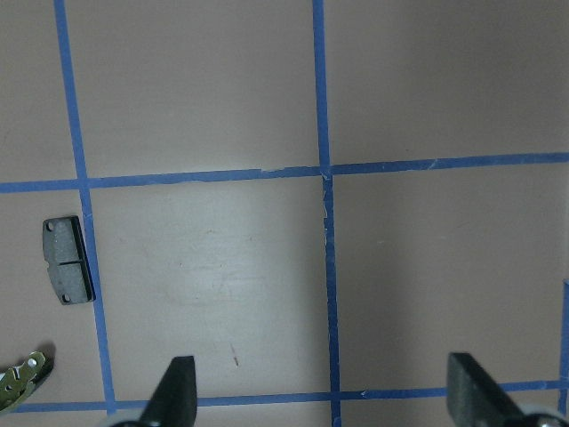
(1) Find the depth of the spot at pixel (205, 110). Answer in cm.
Solution: Looks like 39.7 centimetres.
(2) Find the difference in distance from the camera, the spot at pixel (223, 116) versus the spot at pixel (463, 389). Answer in cm.
Solution: 26.6 centimetres farther.
(3) How far off is the spot at pixel (262, 96) from whoever took this picture (cm)?
Solution: 39.5 centimetres, roughly.
(4) From where this photo was taken, how far away is the spot at pixel (129, 195) (cm)?
Solution: 41.0 centimetres, roughly.
(5) Give an estimate of the distance between the spot at pixel (223, 116) and the spot at pixel (463, 389). Answer in cm.
Solution: That's roughly 32.8 centimetres.
(6) Quick sanity check: the spot at pixel (458, 243) more than 80 centimetres out from the camera? (yes/no)
Solution: No
(7) Let me know the depth of the spot at pixel (121, 119). Answer in cm.
Solution: It's 39.9 centimetres away.
